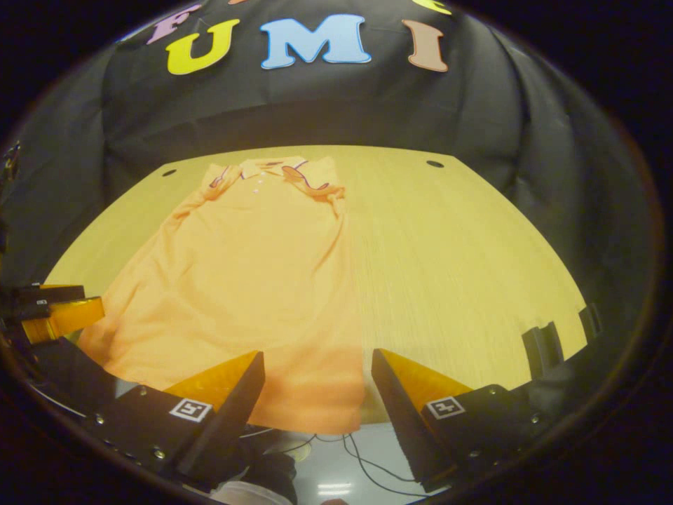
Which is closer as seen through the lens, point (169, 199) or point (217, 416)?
point (217, 416)

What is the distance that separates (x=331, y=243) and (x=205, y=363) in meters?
0.22

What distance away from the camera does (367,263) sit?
0.27m

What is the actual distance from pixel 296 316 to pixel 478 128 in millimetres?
875

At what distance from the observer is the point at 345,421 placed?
0.13 m

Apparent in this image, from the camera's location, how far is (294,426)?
4.93 inches

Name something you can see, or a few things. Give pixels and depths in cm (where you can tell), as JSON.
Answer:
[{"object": "orange polo shirt", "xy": [247, 280], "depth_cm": 24.1}, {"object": "wooden table", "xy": [450, 259], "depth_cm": 27.9}, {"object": "pale floor", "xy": [352, 456]}]

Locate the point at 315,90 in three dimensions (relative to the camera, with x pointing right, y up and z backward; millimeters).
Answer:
(-49, 577, -523)

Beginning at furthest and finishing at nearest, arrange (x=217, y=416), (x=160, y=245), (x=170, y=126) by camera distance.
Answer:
(x=170, y=126), (x=160, y=245), (x=217, y=416)

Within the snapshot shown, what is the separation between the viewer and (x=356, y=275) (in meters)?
0.25

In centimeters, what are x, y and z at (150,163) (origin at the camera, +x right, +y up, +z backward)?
(-76.9, 44.0, -62.1)

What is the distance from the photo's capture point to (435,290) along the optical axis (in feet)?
0.79

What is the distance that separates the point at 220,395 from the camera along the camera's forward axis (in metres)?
0.08

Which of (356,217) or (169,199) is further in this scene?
(169,199)

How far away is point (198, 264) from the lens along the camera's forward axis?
25.2 centimetres

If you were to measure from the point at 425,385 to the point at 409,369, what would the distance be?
0.064ft

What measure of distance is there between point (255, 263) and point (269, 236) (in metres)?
0.06

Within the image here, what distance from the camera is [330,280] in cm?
24.8
